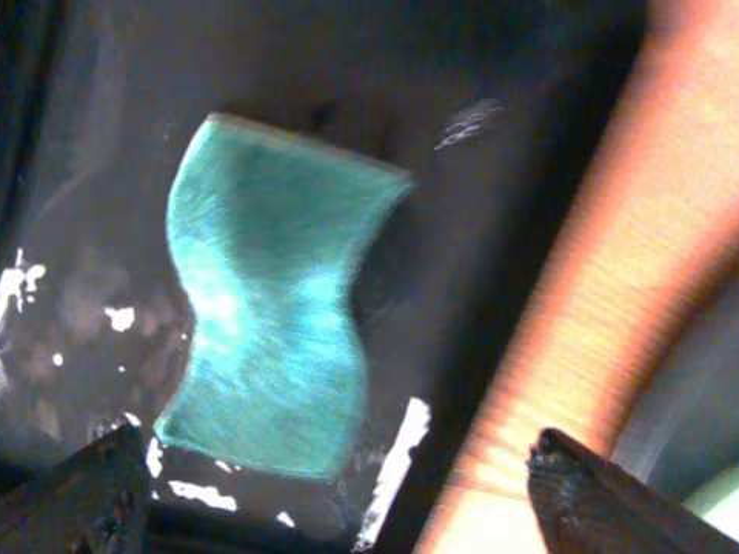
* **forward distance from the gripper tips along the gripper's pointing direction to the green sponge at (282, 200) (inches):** 3.3
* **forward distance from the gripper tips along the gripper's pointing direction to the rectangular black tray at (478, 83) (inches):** 4.8
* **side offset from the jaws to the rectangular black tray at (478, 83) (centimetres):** right 5.0
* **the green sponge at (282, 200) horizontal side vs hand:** left
